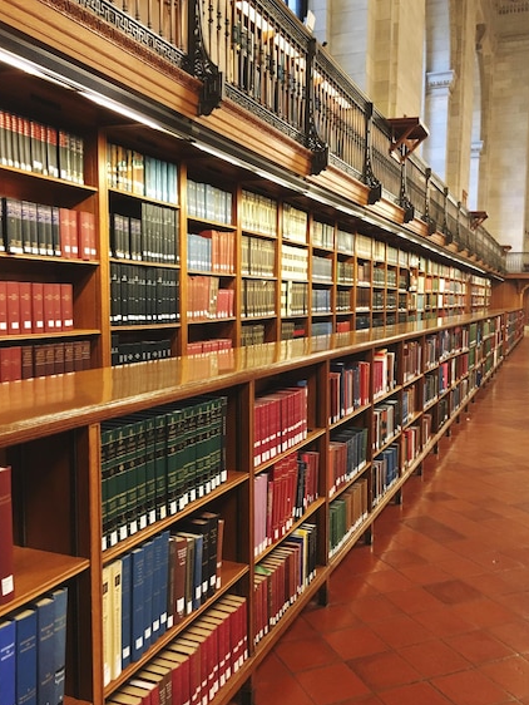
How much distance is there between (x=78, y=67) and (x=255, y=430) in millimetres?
1848

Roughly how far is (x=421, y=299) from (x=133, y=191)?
9.10 metres

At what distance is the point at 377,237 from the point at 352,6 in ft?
12.1

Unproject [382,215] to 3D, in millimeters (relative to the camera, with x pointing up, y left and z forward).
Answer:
(1696, -1465, 7698)

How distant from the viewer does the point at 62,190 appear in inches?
138

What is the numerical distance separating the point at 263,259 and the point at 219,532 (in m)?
3.80

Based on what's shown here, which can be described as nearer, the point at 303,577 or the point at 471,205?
the point at 303,577

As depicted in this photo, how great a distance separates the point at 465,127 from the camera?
17.3 meters

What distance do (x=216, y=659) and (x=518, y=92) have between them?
90.7ft

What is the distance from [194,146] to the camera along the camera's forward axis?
394cm

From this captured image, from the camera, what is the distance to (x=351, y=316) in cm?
793

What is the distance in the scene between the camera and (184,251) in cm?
430

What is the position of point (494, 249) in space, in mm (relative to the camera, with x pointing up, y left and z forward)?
(3503, -7796, 21015)

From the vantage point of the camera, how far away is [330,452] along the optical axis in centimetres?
303

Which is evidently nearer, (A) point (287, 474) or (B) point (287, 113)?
(A) point (287, 474)

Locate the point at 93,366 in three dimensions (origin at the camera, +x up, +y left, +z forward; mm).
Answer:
(-85, 1002, 3666)

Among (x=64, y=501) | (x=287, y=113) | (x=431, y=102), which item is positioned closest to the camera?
(x=64, y=501)

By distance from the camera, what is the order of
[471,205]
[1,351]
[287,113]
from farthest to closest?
[471,205] > [287,113] > [1,351]

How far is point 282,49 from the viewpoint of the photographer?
5.24 m

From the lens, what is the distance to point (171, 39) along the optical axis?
3744mm

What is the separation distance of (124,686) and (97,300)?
2.34 meters

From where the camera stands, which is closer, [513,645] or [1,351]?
[513,645]

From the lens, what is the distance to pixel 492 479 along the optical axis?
500 centimetres
